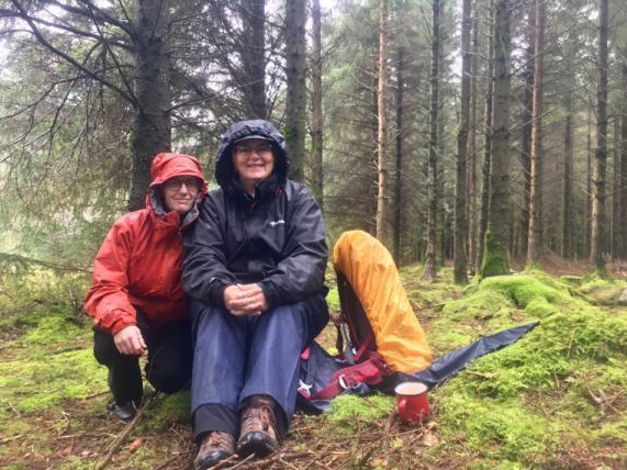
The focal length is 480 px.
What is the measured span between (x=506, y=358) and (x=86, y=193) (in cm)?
555

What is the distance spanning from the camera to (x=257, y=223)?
10.0 feet

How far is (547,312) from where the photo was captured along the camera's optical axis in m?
4.98

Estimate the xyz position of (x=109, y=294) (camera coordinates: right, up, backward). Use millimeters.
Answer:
(-1134, -332, -2648)

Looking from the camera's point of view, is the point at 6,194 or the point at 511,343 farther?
the point at 6,194

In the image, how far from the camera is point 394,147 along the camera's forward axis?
17.4 meters

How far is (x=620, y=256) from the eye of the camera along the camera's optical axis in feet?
77.6

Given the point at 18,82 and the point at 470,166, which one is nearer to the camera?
the point at 18,82

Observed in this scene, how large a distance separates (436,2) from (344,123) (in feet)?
20.1

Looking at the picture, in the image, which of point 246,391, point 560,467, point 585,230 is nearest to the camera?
point 560,467

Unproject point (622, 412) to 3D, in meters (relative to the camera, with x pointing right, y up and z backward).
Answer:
(1.53, -0.88, -2.38)

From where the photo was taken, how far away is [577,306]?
532 cm

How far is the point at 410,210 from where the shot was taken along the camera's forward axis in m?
17.8

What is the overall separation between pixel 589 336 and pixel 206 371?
2407mm

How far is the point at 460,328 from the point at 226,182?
2.83 m

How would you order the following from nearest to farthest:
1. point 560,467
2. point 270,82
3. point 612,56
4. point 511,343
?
point 560,467, point 511,343, point 270,82, point 612,56

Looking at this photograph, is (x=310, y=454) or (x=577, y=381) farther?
(x=577, y=381)

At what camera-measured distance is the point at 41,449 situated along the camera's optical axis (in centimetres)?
257

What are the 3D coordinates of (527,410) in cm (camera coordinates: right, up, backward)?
(112, -91, -250)

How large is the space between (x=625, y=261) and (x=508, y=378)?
23.1 metres

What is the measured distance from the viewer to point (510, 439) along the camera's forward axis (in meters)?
2.15

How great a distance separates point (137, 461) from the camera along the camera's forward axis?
7.78 feet

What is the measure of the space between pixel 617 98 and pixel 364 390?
1956cm
